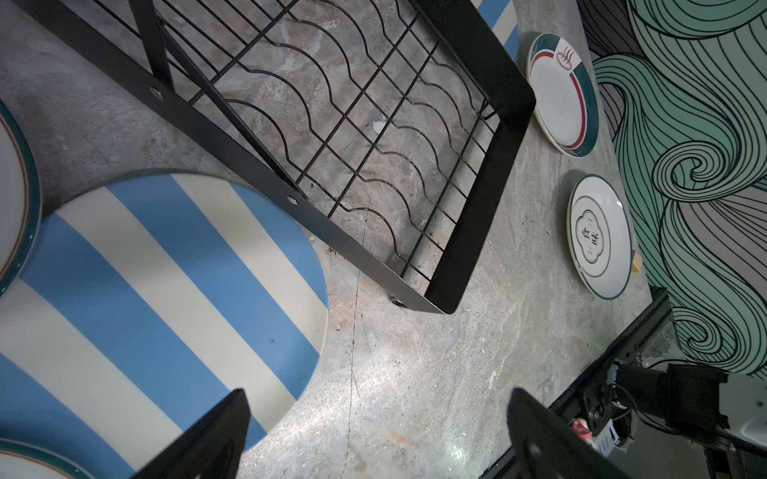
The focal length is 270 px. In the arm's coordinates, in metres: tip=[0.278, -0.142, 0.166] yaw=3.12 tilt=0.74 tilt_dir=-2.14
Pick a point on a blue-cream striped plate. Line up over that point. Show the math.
Blue-cream striped plate: pixel (166, 290)
Where the gripper would land: (299, 336)
Gap right in the image ≈ -0.095 m
Gap up in the image ≈ 0.037 m
Image right, in the arm's axes = (cos(yaw), sin(yaw)) = (cos(3.12), sin(3.12)) = (-1.000, 0.022)
Image up, in the arm's axes = (-sin(yaw), cos(yaw)) = (-0.022, -1.000)
Move = gap right × image right + gap up × image up = -0.095 × (-1.000, 0.022) + 0.037 × (-0.022, -1.000) = (0.094, -0.039) m
New position = tip + move = (0.278, -0.142) + (0.094, -0.039) = (0.372, -0.181) m
Distance to move = √(0.094² + (-0.039)²) = 0.102 m
Lined up to begin with (within 0.02 m)? 0.102 ≥ 0.02, so no
